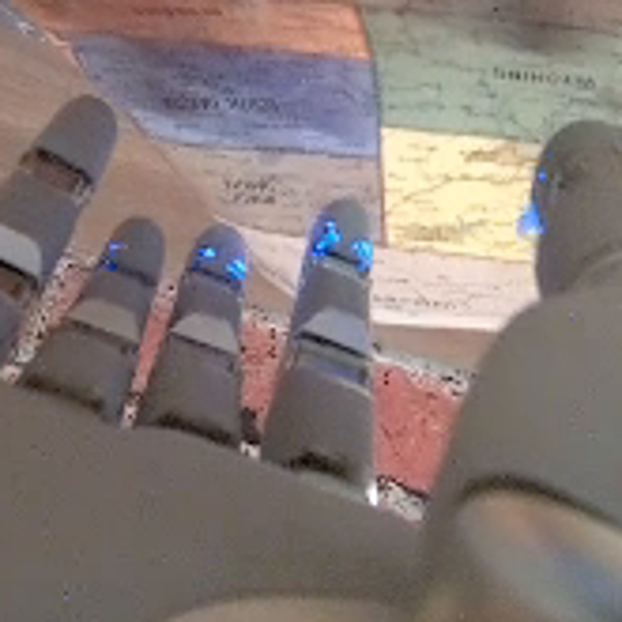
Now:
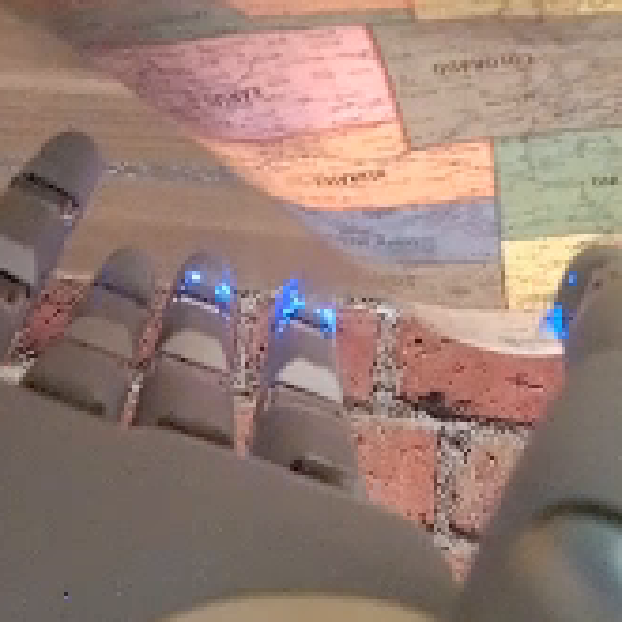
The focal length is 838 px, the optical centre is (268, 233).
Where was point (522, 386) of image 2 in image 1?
hidden
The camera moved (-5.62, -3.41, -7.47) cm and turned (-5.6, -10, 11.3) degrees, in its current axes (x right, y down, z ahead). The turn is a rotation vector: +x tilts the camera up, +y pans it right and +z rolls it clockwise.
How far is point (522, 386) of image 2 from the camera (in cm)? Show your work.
Match in image 1: hidden, so can't triangulate
Depth ~ 53.9 cm
